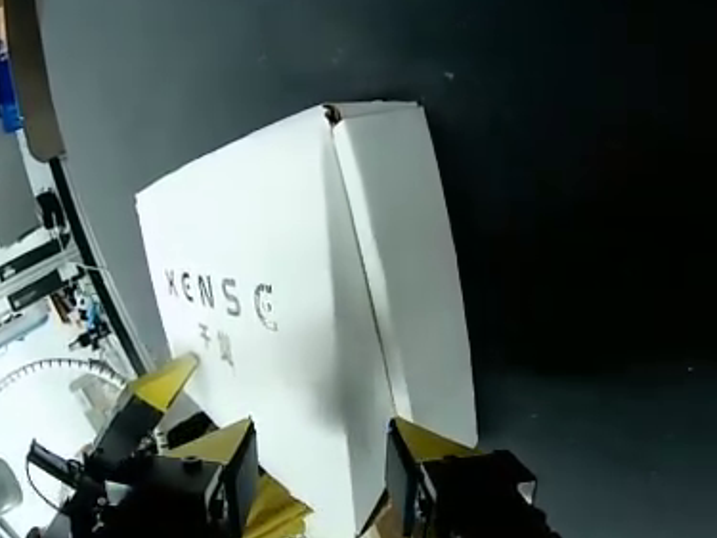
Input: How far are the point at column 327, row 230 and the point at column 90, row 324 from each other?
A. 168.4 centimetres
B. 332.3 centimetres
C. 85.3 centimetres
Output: A
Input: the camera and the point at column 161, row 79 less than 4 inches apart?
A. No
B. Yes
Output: A
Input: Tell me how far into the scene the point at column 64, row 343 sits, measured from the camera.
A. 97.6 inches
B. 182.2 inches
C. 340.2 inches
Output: A
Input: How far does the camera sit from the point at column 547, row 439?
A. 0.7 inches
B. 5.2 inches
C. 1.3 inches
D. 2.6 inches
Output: B
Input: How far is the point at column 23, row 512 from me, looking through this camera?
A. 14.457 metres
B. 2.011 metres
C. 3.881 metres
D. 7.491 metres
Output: B
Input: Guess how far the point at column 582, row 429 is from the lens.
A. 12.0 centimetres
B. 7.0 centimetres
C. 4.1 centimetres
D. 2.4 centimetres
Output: A
